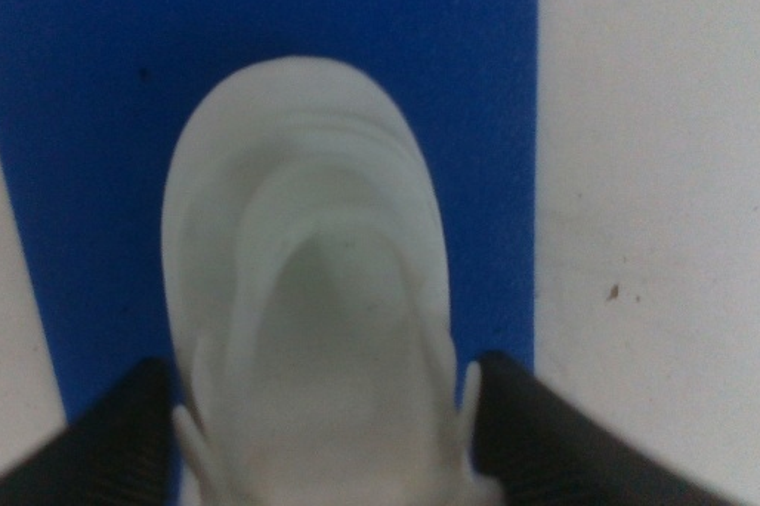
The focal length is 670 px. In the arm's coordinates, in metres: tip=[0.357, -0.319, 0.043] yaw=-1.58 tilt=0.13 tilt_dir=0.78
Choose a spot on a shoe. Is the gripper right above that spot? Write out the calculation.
Shoe: pixel (314, 255)
Spot straight below the gripper: (327, 400)
Gap right in the picture ≈ -0.001 m
Gap up in the picture ≈ 0.025 m
Picture right, in the arm's axes = (cos(yaw), sin(yaw)) = (cos(-1.58), sin(-1.58)) = (-0.009, -1.000)
Picture up, in the arm's axes = (-sin(yaw), cos(yaw)) = (1.000, -0.009)
Move = gap right × picture right + gap up × picture up = -0.001 × (-0.009, -1.000) + 0.025 × (1.000, -0.009) = (0.025, 0.001) m
New position = tip + move = (0.357, -0.319) + (0.025, 0.001) = (0.382, -0.318) m
Length of the move = √(0.025² + 0.001²) = 0.025 m
Lined up (within 0.02 m)? 0.025 ≥ 0.02, so no
